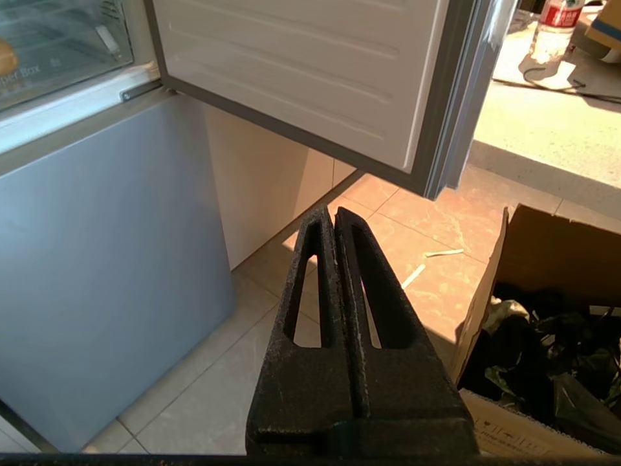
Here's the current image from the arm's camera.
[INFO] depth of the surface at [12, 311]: 0.717 meters.
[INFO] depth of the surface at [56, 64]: 0.688 meters.
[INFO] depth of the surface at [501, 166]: 0.579 meters.
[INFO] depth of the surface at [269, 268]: 1.472 meters.
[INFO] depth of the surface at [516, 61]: 0.789 meters.
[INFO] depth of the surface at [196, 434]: 1.084 meters.
